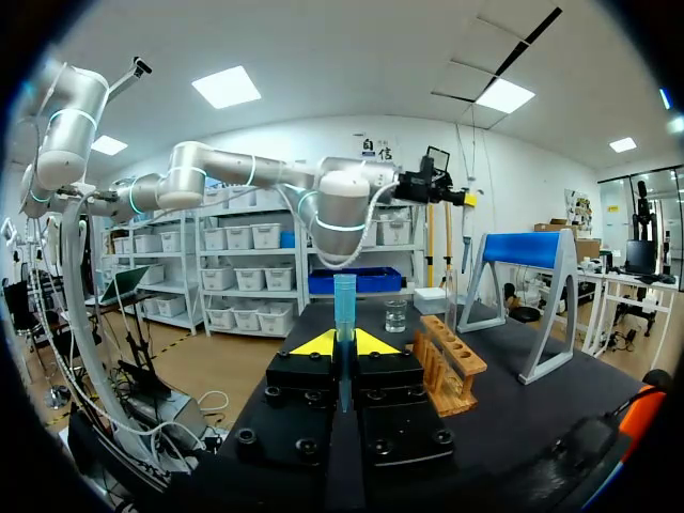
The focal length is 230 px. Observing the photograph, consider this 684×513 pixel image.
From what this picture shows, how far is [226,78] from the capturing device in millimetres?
1452

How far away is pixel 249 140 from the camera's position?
2.53 metres

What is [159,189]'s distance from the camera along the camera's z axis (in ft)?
1.44

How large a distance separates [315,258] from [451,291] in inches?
90.59

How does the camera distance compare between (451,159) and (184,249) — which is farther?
(451,159)

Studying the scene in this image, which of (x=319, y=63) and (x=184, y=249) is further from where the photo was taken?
(x=184, y=249)

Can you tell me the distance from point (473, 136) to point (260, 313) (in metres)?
3.49

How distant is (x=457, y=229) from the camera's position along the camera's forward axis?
2.53 m

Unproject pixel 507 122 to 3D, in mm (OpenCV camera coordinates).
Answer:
(2254, -1792, 2180)

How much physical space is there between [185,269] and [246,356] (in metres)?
1.19

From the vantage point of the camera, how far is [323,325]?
680 mm

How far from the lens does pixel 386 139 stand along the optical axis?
99.85 inches

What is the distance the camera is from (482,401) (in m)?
0.25

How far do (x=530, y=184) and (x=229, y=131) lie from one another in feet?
14.94

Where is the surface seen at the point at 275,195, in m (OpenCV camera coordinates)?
(-0.703, -0.544, 2.108)

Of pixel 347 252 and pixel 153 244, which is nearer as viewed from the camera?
pixel 347 252

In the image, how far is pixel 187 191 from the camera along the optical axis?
474mm
